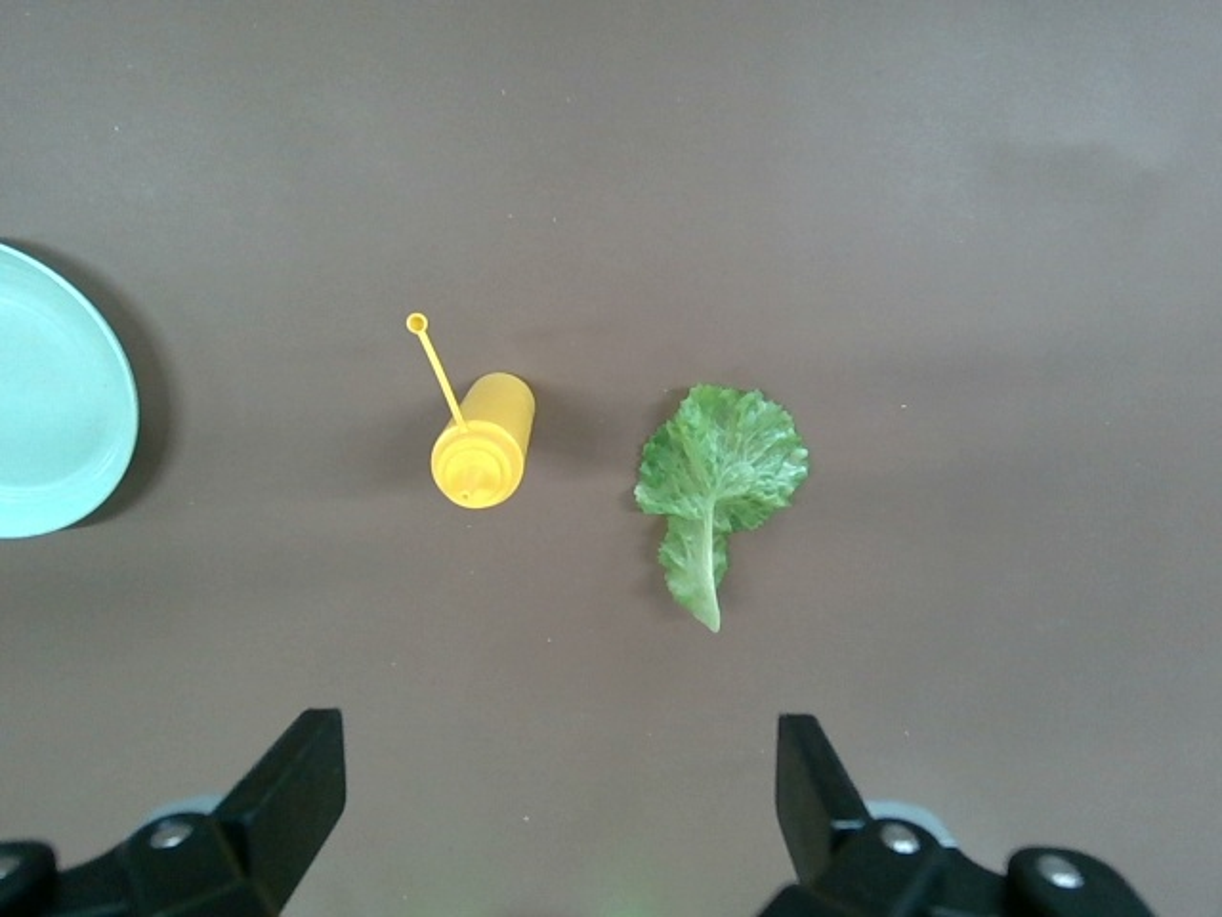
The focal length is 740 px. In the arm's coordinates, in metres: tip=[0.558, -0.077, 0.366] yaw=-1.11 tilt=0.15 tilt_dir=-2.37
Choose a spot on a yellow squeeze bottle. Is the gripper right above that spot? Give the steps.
Yellow squeeze bottle: at (482, 447)
Going straight down, the gripper lands at: (569, 411)
Gap right in the image ≈ -0.043 m
Gap up in the image ≈ 0.012 m (as if seen from straight overhead; perspective puts the point's pixel below the landing spot)
Image right, in the arm's axes = (cos(yaw), sin(yaw)) = (cos(-1.11), sin(-1.11)) = (0.445, -0.896)
Image up, in the arm's axes = (-sin(yaw), cos(yaw)) = (0.896, 0.445)
Move = gap right * image right + gap up * image up = -0.043 * (0.445, -0.896) + 0.012 * (0.896, 0.445) = (-0.008, 0.044) m
New position = tip + move = (0.558, -0.077) + (-0.008, 0.044) = (0.550, -0.033) m
Distance to move = sqrt((-0.008)^2 + 0.044^2) = 0.045 m
Lined up (within 0.02 m)? 0.045 >= 0.02, so no
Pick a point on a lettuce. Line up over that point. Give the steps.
Lettuce: at (722, 463)
Going straight down, the gripper lands at: (569, 411)
Gap right in the image ≈ 0.105 m
Gap up in the image ≈ -0.034 m
Image right, in the arm's axes = (cos(yaw), sin(yaw)) = (cos(-1.11), sin(-1.11)) = (0.445, -0.896)
Image up, in the arm's axes = (-sin(yaw), cos(yaw)) = (0.896, 0.445)
Move = gap right * image right + gap up * image up = 0.105 * (0.445, -0.896) + (-0.034) * (0.896, 0.445) = (0.016, -0.109) m
New position = tip + move = (0.558, -0.077) + (0.016, -0.109) = (0.574, -0.186) m
Distance to move = sqrt(0.016^2 + (-0.109)^2) = 0.110 m
Lined up before moving (within 0.02 m)? 0.110 >= 0.02, so no
